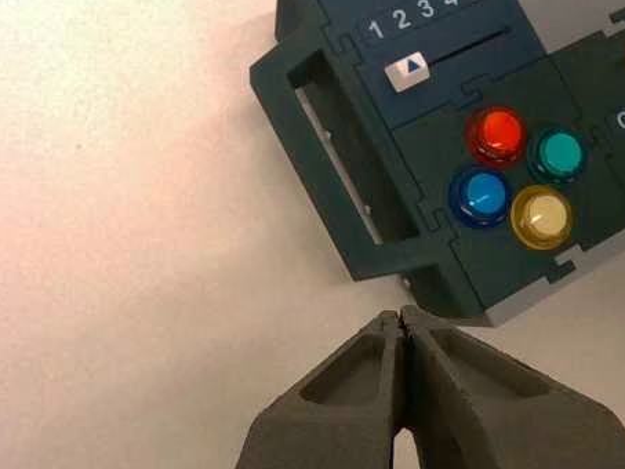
Q1. How far from the spot at [616, 146] is the spot at [293, 79], in mm?
A1. 173

Q2. Please determine how far apart the box at [549, 105] and the spot at [246, 101] are. Give it in mm.
A2. 176

Q3. Which has more distance from the camera: the spot at [202, 308] or the spot at [293, 79]?
A3. spot at [202, 308]

Q4. Estimate the distance between the camera and the spot at [62, 40]. Give it in mm.
A4. 360

Q5. How far is the spot at [202, 308] located from the spot at [26, 465], in mm?
A5. 124

Q6. How far is the box at [549, 105] from where the picture was taken, in mm?
A6. 302

Q7. depth from camera for the spot at [64, 357]
Give it in mm.
A7. 342

Q8. Which object lies further away from the lens, the spot at [616, 146] or the spot at [246, 101]?
A8. spot at [246, 101]

